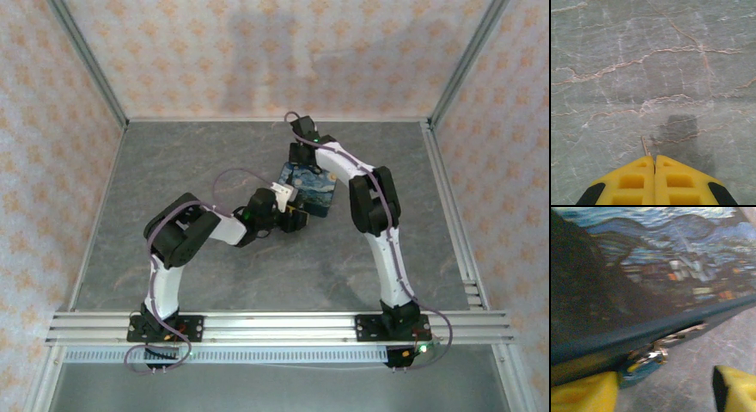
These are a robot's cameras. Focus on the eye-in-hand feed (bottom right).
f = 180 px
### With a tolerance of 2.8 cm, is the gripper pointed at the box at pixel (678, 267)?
nope

